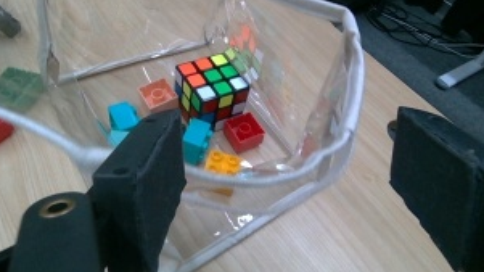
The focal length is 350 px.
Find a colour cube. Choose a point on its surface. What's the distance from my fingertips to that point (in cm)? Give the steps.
Where the fingertips would meet: pixel (286, 133), depth: about 11.2 cm
Colour cube: pixel (213, 87), depth: about 34.0 cm
Forward = object depth - fingertip depth = 34.0 - 11.2 = 22.8 cm
Right of the fingertips: about -5.2 cm
Down from the fingertips: about -2.7 cm
Total distance = sqrt(forward^2 + right^2 + down^2) = sqrt(22.8^2 + (-5.2)^2 + (-2.7)^2) = 23.5 cm
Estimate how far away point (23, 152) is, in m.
0.31
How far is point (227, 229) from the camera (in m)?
0.31
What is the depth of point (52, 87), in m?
0.36
